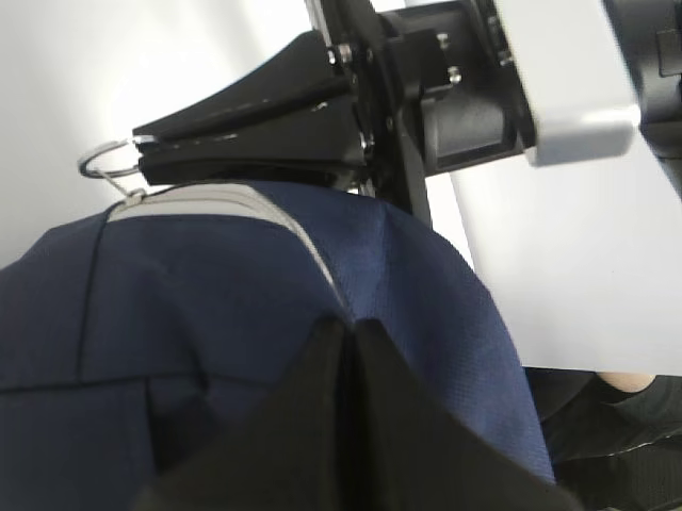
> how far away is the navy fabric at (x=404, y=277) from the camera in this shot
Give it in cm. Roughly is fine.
13 cm.
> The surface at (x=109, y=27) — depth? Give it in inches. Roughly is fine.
12 in.
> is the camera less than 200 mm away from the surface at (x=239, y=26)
No.
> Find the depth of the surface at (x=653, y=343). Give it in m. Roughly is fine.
0.70 m.
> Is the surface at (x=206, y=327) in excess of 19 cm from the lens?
No.
